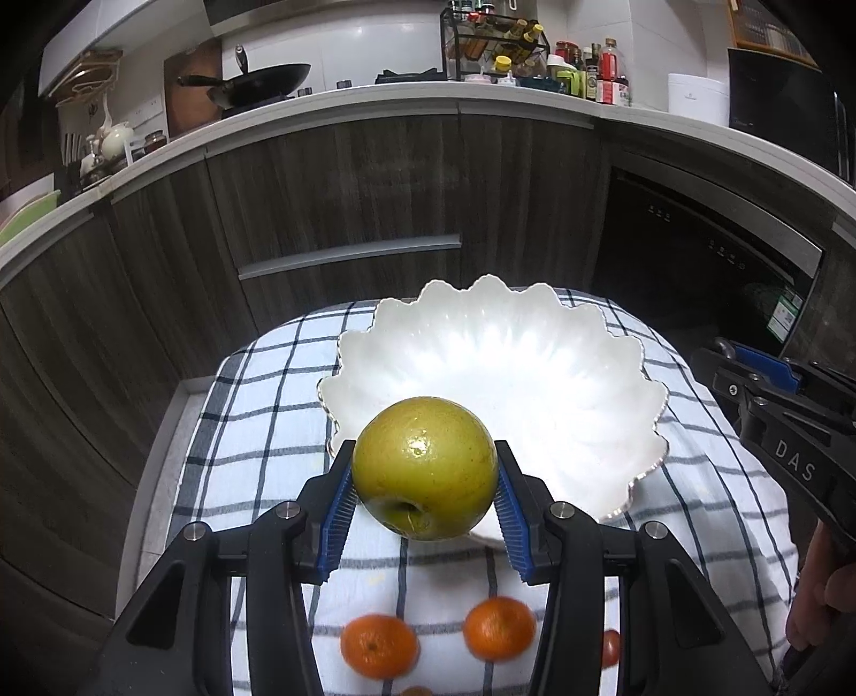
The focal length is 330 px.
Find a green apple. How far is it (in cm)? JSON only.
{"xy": [423, 464], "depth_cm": 8.2}
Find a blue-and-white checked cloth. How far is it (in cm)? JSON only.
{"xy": [262, 431], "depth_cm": 29.2}
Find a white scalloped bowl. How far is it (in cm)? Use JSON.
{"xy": [560, 387], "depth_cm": 31.2}
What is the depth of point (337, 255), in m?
0.77
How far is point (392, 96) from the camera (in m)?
0.51
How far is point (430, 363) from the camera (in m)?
0.34
